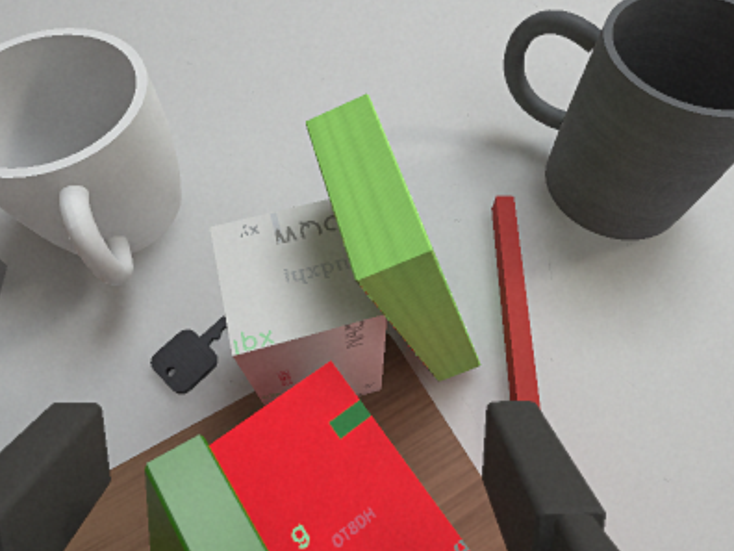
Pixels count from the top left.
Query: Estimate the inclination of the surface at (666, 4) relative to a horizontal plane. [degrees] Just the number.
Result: 90
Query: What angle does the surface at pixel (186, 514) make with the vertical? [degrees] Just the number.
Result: 71
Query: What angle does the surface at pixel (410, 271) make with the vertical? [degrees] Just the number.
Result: 0
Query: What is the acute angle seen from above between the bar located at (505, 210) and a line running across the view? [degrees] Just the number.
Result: 88
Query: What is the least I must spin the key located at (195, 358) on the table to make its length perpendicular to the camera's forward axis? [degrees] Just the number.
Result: 48
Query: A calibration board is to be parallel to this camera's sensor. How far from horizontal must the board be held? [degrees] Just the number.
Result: 28
